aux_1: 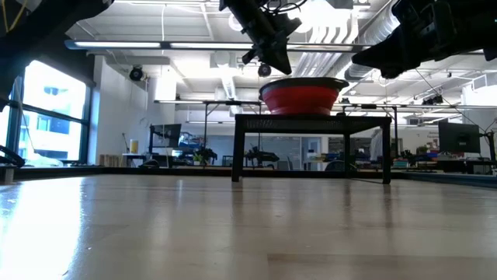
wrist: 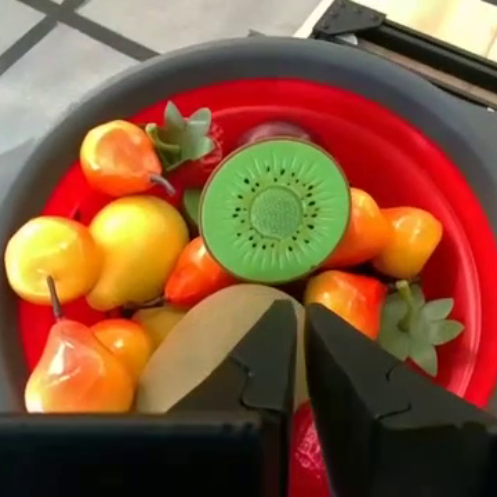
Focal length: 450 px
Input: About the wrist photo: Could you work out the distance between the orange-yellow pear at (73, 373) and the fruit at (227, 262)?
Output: 5.7 cm
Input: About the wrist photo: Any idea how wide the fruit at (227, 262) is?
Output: 5.1 cm
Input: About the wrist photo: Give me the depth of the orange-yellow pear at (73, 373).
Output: 12.8 cm
